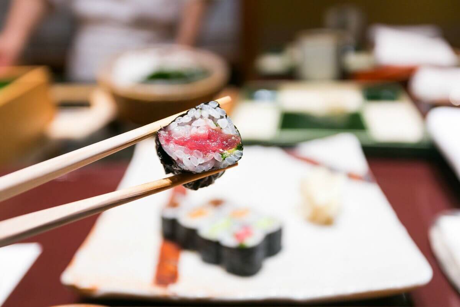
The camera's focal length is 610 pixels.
1. The green vegetable in bowl @ x=176, y=76 nearer to the lens than the white cloth napkin @ x=411, y=49?
yes
2. Point x=335, y=62 is it farther from camera than point x=311, y=214?
yes
3. I want to know how far the wooden bowl @ x=165, y=94 is from the camera.
1022 mm
4. Please tell me the depth of point x=246, y=107 as seen from the camera.
1302 mm
5. Work out how far point x=142, y=215 is from the camera's viewpoint.
909 mm
